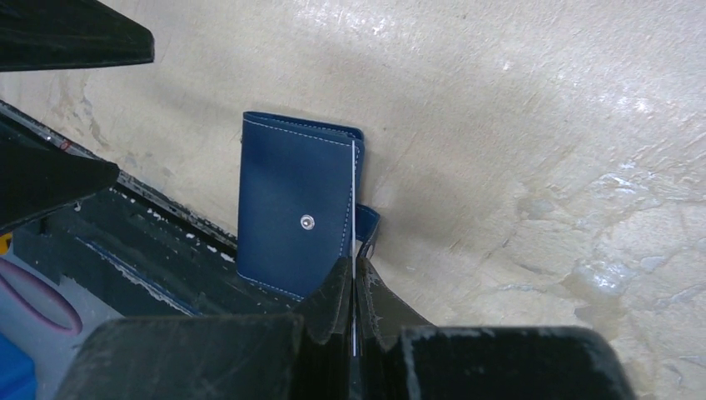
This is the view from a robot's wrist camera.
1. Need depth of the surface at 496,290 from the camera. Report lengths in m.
0.191 meters
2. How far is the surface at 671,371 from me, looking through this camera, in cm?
16.9 centimeters
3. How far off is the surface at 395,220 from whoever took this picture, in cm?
20.2 centimeters
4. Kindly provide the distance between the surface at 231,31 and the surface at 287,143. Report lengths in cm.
7.8 centimeters
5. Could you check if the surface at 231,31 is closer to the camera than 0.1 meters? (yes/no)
No
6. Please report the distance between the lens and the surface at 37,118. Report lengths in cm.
29.7 centimeters
